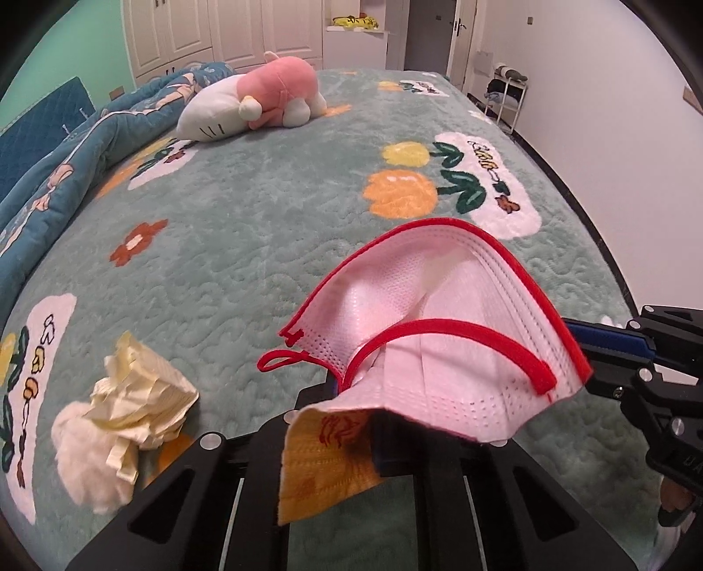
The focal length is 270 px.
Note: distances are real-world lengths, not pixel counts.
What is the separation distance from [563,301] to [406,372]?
0.19 m

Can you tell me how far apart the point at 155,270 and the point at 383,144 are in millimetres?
307

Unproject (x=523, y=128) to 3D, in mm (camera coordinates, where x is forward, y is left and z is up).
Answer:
(1530, -1426, 1427)

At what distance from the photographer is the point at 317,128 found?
0.35 meters

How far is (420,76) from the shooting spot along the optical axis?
2.329 ft

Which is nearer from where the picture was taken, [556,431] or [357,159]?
[556,431]

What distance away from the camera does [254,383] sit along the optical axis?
0.15 m

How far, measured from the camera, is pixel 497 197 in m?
0.25

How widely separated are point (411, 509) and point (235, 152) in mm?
451

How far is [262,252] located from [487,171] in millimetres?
285

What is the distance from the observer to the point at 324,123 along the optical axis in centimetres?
36.2

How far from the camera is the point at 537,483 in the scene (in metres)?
0.04

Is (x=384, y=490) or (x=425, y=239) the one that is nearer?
(x=425, y=239)

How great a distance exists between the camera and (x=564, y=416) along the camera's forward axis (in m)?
0.13

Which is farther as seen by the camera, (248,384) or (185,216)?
(185,216)

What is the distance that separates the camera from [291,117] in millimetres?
355

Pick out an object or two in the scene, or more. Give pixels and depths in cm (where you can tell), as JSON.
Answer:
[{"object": "blue quilt", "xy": [66, 176]}, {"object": "crumpled yellowish paper wad", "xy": [141, 395], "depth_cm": 10.3}, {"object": "bedspread", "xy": [246, 246], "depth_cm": 21.7}, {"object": "pink-and-white plush toy", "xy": [259, 103], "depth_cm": 32.4}, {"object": "face mask", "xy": [444, 347], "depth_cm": 7.2}]

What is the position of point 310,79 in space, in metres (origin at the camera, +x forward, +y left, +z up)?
(0.330, 0.065, 0.366)
